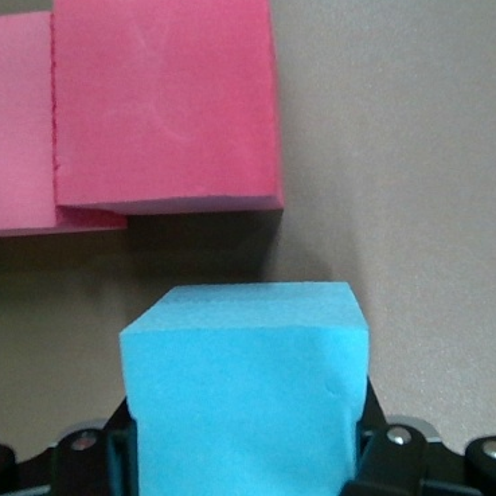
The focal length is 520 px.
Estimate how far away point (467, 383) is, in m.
0.191
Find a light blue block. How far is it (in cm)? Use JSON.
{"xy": [243, 377], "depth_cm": 11.6}
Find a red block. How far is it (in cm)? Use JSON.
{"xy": [167, 114], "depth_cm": 14.0}
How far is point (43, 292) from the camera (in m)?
0.198
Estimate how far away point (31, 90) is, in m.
0.143
